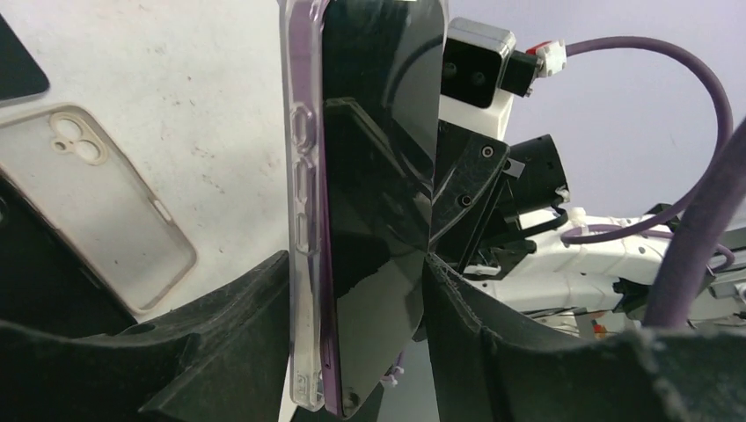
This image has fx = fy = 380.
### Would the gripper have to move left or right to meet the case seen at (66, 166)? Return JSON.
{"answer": "left"}

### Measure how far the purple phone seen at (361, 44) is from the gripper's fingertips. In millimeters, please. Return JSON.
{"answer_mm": 80}

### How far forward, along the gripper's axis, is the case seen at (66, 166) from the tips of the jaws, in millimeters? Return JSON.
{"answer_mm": 105}

